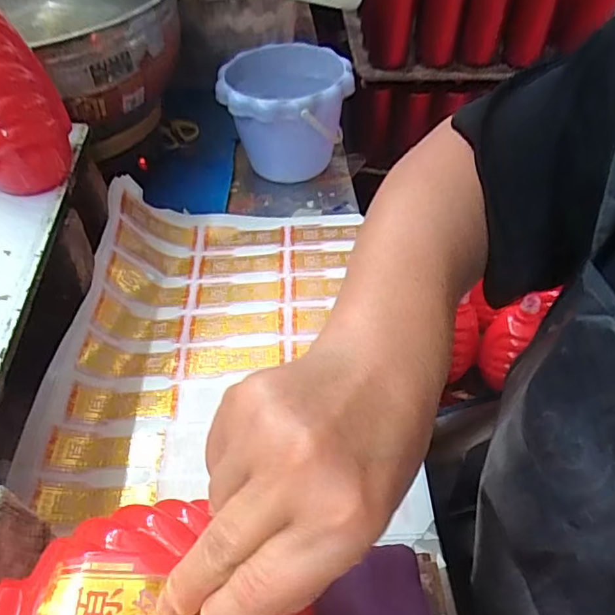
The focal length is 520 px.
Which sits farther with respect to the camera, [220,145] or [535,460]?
[220,145]

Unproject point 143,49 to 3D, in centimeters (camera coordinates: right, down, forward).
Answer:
(-16.0, -24.2, 55.3)

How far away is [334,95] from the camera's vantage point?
2.087 ft

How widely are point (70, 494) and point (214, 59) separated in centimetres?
70.2

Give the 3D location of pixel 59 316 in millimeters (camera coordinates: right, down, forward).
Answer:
(-219, 11, 462)

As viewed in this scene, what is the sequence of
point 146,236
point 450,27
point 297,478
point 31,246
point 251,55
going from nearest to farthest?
1. point 297,478
2. point 31,246
3. point 146,236
4. point 251,55
5. point 450,27

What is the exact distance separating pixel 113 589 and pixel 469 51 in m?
1.34

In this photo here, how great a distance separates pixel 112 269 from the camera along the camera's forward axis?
518mm

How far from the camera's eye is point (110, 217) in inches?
21.22

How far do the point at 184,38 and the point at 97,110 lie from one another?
0.27 meters

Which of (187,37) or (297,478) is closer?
(297,478)

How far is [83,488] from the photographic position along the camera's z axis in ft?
1.28

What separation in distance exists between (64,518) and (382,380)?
0.30 metres

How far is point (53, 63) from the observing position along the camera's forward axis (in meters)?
0.50

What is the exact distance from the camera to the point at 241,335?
1.660 feet

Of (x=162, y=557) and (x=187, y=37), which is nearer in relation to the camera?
(x=162, y=557)

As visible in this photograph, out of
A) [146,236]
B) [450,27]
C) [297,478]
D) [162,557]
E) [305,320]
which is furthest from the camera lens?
[450,27]

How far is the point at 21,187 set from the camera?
1.438 ft

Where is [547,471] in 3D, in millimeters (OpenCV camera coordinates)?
(115, 80, 243)

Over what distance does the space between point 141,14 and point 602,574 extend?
586 millimetres

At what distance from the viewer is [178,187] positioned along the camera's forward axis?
0.74 m

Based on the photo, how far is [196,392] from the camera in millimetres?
456

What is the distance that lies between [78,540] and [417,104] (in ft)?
4.29
